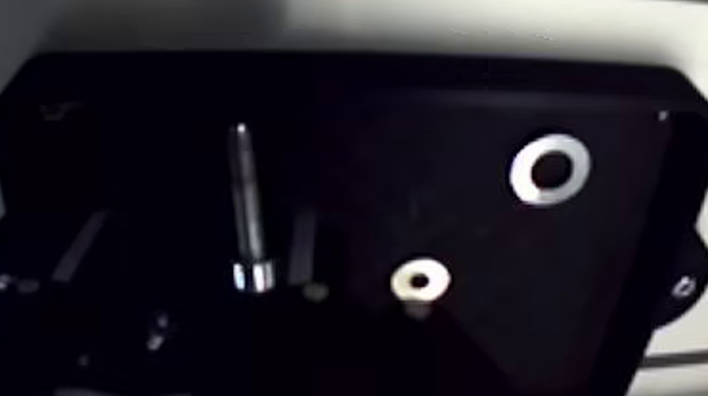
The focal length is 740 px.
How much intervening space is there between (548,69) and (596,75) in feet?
0.045

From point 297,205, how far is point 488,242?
2.32 inches

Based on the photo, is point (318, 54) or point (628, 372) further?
point (628, 372)

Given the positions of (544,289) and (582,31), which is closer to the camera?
(582,31)

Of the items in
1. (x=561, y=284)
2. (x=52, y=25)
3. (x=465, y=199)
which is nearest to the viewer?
(x=52, y=25)

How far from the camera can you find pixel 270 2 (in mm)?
180

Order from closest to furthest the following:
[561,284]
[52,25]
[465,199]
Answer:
[52,25], [465,199], [561,284]

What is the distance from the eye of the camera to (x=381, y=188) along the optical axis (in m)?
0.206

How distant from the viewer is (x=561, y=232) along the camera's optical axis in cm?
22.0

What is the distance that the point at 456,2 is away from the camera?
182mm

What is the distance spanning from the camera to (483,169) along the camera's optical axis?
20.4cm

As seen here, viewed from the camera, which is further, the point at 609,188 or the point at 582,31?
the point at 609,188

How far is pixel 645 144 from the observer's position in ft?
0.667

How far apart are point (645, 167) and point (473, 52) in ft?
0.216

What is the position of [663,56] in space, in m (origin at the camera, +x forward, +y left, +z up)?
(0.192, -0.088, 0.039)

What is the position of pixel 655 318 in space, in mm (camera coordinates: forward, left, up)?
(227, -100, -41)

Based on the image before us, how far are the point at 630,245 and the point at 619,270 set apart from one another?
1.0 centimetres

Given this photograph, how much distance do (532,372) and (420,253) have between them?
0.075 m

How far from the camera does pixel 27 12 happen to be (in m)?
0.176

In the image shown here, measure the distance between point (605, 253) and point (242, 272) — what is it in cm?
11.4

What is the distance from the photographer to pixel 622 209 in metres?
0.216

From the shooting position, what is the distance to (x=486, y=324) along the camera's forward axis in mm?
241

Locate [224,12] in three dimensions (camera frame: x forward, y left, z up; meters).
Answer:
(0.180, 0.033, 0.047)
